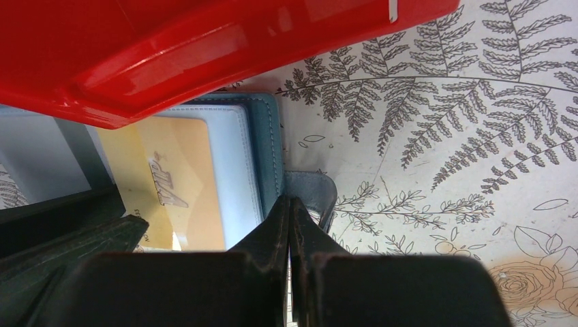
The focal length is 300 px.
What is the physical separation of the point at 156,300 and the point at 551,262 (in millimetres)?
189

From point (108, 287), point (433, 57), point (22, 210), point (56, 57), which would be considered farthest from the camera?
point (22, 210)

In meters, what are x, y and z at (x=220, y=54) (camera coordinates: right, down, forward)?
(-0.020, -0.031, 0.081)

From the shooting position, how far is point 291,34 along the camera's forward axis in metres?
0.076

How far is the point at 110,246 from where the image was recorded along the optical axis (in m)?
0.137

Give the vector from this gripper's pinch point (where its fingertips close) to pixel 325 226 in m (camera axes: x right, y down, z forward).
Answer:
(0.018, 0.013, 0.003)

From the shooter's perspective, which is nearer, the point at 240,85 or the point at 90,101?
the point at 90,101

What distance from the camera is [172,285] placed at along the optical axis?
0.032 metres

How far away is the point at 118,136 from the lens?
0.136 metres

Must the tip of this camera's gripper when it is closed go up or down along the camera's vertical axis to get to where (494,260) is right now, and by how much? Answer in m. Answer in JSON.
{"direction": "down", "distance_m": 0.031}

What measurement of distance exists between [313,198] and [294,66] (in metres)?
0.065

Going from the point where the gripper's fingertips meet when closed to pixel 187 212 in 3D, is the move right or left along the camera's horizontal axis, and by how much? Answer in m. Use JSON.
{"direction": "left", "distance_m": 0.054}

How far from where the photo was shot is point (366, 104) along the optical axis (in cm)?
12.1

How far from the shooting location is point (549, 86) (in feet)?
0.345

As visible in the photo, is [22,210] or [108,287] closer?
[108,287]

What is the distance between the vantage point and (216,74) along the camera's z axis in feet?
0.292

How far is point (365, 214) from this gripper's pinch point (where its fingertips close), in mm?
39

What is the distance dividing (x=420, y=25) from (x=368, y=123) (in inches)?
1.59

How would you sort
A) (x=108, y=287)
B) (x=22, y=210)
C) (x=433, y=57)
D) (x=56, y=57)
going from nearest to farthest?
(x=108, y=287), (x=56, y=57), (x=433, y=57), (x=22, y=210)

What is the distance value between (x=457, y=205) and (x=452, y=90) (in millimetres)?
57

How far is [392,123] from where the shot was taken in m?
0.123

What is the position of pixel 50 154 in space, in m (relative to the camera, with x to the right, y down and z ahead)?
(-0.123, -0.006, 0.148)

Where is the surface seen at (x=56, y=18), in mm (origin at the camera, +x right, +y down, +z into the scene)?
(-70, -44, 87)

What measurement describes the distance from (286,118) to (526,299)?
16.8 centimetres

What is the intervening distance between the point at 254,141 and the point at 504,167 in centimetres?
10.8

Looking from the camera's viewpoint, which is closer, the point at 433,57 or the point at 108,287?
the point at 108,287

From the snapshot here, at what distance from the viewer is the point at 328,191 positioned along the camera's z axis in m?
0.145
